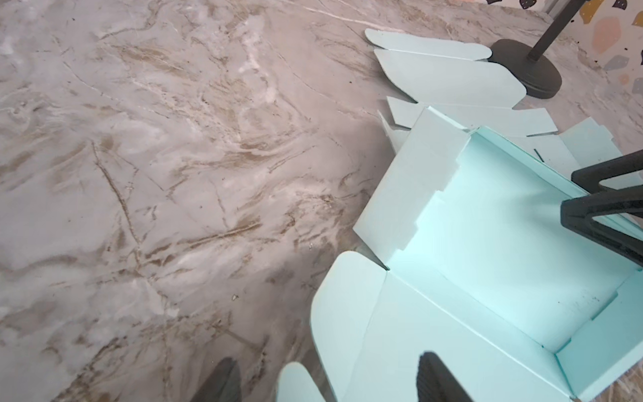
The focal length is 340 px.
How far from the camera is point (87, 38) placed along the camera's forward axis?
30.8cm

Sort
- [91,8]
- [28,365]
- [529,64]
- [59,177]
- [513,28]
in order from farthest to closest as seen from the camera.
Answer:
[513,28]
[529,64]
[91,8]
[59,177]
[28,365]

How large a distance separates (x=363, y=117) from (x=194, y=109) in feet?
0.542

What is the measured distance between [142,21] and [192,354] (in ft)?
1.012

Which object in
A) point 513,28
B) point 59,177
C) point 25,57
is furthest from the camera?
point 513,28

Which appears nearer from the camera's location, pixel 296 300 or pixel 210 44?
pixel 296 300

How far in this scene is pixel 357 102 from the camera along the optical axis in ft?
1.182

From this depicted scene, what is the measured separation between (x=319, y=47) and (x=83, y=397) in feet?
1.192

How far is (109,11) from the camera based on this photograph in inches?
13.22

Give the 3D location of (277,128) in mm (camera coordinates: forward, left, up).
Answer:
(310, 41, 63)

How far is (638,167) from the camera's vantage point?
0.197m

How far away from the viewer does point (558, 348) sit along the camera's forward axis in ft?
0.828

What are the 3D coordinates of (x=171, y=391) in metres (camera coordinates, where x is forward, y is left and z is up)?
(0.190, 0.081, -0.096)

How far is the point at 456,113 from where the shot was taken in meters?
0.386

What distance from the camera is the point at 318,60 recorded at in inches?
15.03

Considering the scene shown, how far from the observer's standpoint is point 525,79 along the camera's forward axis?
1.498 ft

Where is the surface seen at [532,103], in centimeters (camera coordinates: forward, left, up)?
(45.9, -29.6, 12.8)

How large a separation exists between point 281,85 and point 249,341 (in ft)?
0.760

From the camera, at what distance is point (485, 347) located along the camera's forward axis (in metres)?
0.232

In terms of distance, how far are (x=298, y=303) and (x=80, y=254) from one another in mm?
139

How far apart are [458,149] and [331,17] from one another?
0.311 m

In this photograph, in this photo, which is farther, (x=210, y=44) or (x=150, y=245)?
(x=210, y=44)

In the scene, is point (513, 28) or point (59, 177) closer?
point (59, 177)
